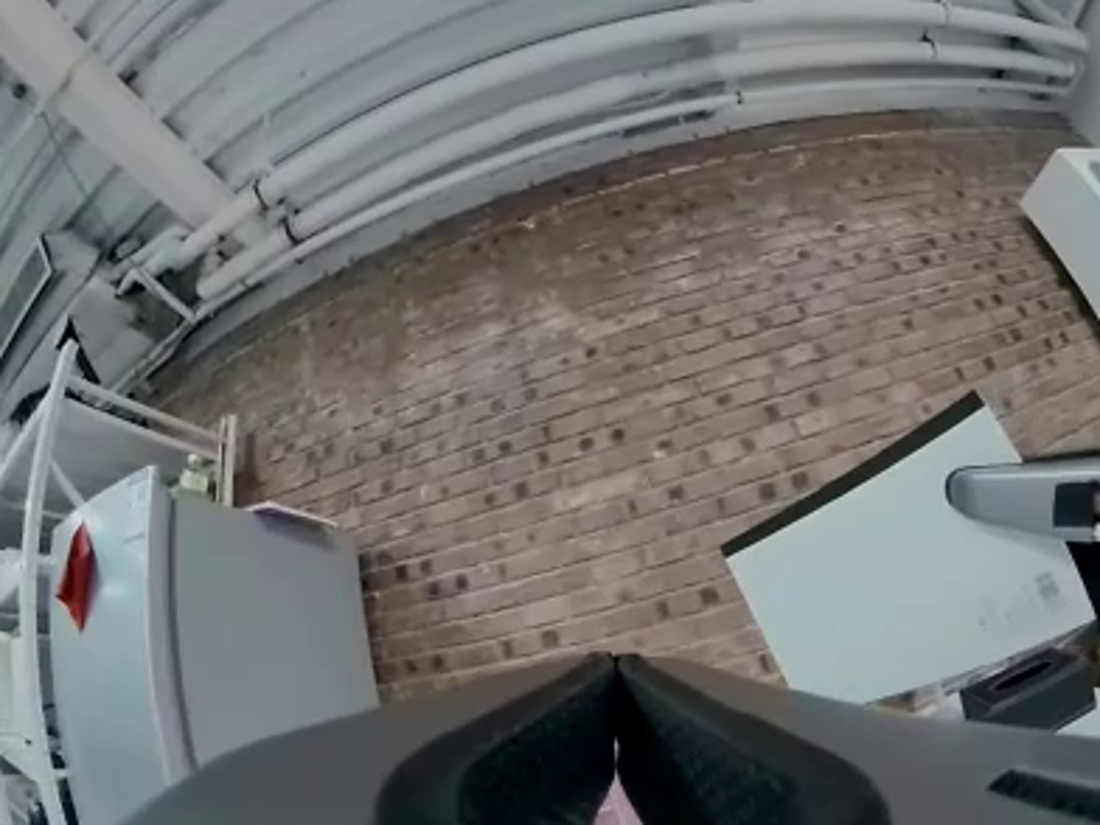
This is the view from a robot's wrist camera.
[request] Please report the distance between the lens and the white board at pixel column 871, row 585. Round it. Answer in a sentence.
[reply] The picture puts the white board at pixel column 871, row 585 at a depth of 22 centimetres.
